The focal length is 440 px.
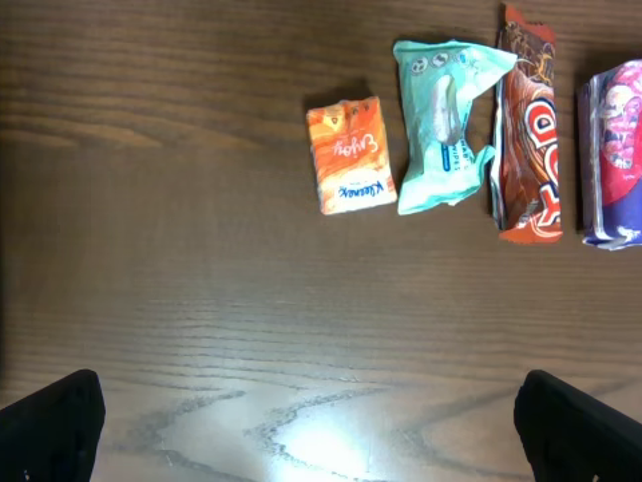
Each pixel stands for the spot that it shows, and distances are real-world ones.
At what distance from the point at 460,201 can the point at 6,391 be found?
367 millimetres

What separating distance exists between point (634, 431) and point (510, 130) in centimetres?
28.5

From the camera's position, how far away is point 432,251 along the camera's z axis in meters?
0.334

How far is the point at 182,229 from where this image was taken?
0.318 metres

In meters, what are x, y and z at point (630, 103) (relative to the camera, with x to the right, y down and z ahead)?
(0.202, -0.089, 0.286)

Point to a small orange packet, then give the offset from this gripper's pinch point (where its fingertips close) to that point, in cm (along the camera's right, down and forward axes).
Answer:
(352, 155), offset (2.4, -9.1, 19.7)

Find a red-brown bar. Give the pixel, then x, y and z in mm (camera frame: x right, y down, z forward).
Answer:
(528,127), at (142, -78, 301)

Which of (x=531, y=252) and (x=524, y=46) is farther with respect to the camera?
(x=531, y=252)

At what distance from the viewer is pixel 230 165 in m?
0.320

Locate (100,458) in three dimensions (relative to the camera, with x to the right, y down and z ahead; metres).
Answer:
(-0.165, 0.162, 0.317)

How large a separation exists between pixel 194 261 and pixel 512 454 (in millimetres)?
289

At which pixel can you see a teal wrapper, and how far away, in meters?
[446,123], 0.290 meters

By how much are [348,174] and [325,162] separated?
0.059 ft

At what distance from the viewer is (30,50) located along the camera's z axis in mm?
306

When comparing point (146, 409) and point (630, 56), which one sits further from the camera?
point (630, 56)

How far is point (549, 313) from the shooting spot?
0.342 m

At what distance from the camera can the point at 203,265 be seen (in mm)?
320

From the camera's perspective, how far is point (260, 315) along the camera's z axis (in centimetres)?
32.4

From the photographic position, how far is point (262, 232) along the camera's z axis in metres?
0.323

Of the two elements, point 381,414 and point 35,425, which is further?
point 381,414
